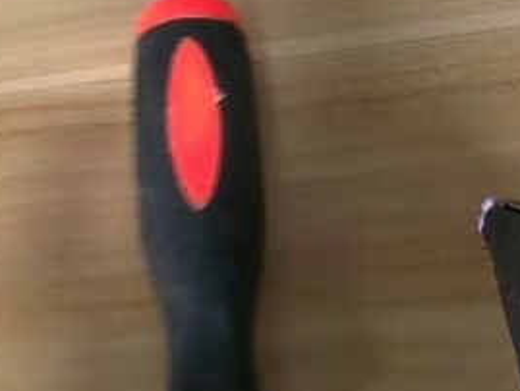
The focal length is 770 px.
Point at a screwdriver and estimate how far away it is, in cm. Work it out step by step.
Position in the image: (196, 246)
Edge pixels: (157, 298), (255, 293)
Size in pixels = √((255 - 157)² + (298 - 293)²) = 98 px
Real size ≈ 1.7 cm
Distance = focal length · real size / size in pixels = 770 · 1.7 / 98 = 13.4 cm
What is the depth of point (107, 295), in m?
0.15
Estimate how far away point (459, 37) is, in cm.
16.1
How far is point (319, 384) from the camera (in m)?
0.14
